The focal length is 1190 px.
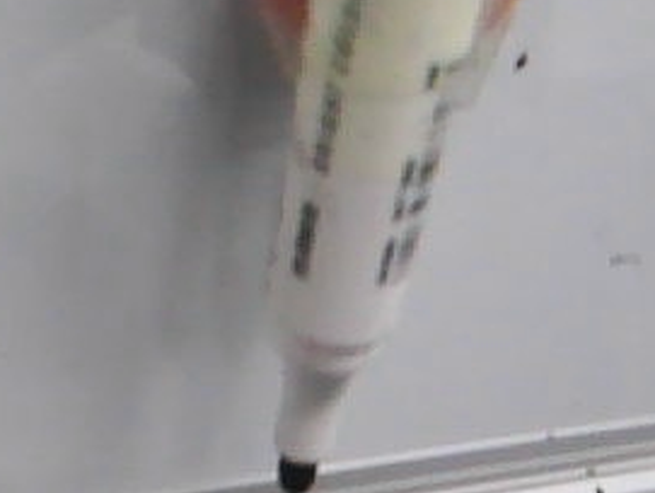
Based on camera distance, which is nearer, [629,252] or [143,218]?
[143,218]

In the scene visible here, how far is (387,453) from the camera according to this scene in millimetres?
172

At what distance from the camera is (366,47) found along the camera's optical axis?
0.11m

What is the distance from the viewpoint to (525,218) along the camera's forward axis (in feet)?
0.51

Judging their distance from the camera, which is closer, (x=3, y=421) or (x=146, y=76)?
(x=146, y=76)

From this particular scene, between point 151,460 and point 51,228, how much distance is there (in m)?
0.04

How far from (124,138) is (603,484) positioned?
9.7 centimetres

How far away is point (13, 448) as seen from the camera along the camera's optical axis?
0.504 ft

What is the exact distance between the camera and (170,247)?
5.63 inches

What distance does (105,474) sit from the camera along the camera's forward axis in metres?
0.16

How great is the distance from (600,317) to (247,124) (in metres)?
0.06

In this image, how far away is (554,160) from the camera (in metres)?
0.15

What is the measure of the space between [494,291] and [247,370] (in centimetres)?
3.5

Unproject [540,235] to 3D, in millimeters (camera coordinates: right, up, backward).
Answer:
(28, 1, -157)

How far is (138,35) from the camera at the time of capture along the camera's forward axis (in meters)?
0.13

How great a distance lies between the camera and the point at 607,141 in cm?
15.1

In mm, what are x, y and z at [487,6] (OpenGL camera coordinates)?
(15, 23, -114)

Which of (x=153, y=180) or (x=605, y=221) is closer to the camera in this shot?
(x=153, y=180)

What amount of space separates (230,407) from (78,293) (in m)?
0.03

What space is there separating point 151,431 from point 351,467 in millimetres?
31

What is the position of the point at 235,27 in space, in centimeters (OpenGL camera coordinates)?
(-1.0, 2.4, -12.9)
